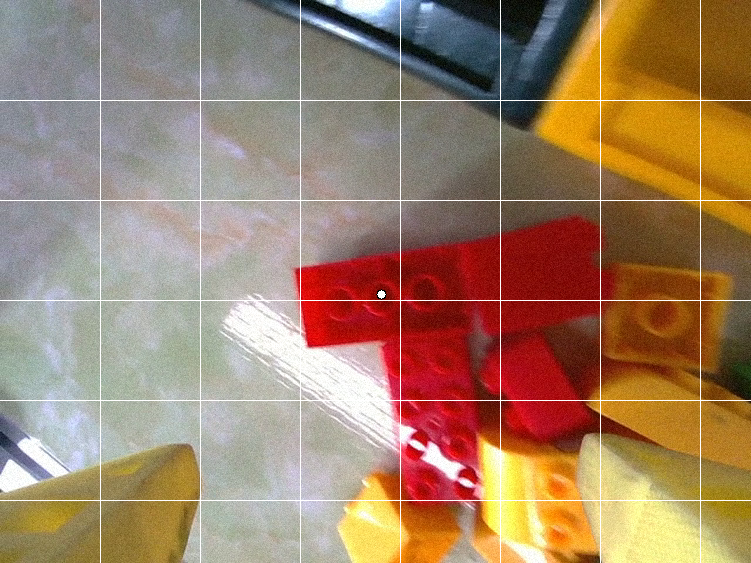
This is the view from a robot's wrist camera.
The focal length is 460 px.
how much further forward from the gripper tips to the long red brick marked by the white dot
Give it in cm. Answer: The remaining forward travel before the fingers are even with the long red brick marked by the white dot is 8.5 centimeters.
